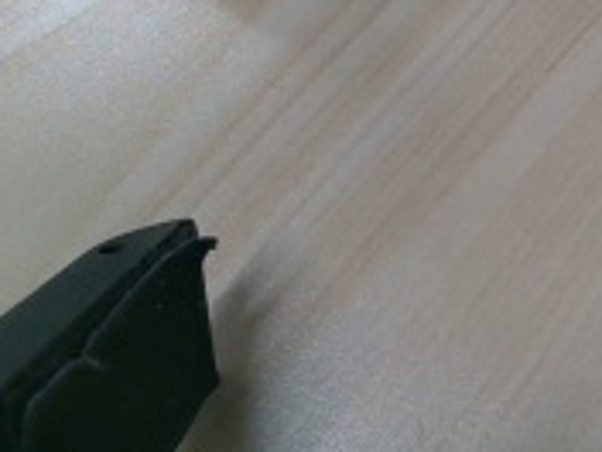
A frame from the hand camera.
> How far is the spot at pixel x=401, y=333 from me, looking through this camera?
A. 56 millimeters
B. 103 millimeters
B
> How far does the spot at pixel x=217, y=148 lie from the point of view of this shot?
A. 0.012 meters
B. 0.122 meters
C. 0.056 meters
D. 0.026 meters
B
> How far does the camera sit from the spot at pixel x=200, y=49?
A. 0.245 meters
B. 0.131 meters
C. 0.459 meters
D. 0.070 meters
B
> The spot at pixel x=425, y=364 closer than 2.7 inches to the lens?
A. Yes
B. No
B
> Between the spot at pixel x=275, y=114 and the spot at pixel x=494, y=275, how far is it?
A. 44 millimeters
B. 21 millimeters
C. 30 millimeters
A
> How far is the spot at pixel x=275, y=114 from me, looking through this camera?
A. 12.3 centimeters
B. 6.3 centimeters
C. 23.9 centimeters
A
